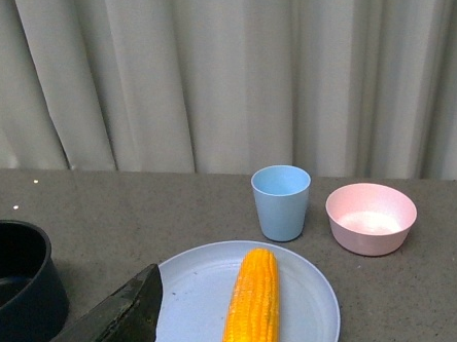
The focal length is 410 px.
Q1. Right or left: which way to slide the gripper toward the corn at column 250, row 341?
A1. left

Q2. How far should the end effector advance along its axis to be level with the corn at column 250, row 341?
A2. 0.164 meters

